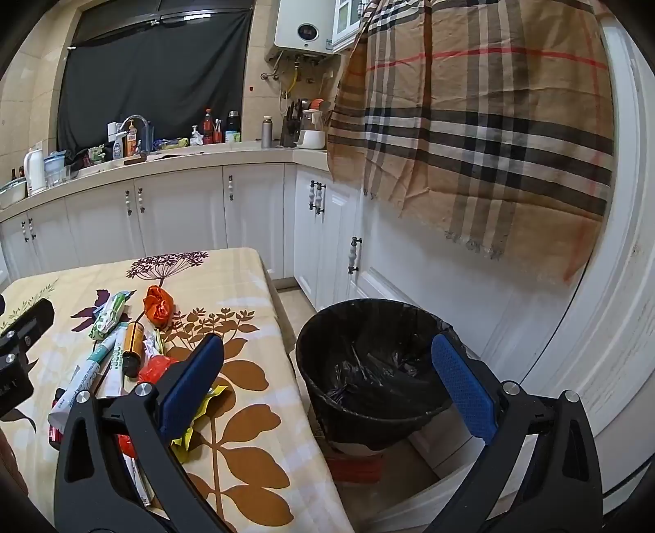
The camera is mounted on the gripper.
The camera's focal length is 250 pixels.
estimated depth of the spot at <483, 423> = 5.5 centimetres
estimated depth of the spot at <293, 466> = 14.8 centimetres
estimated depth of the spot at <245, 406> = 19.5 centimetres
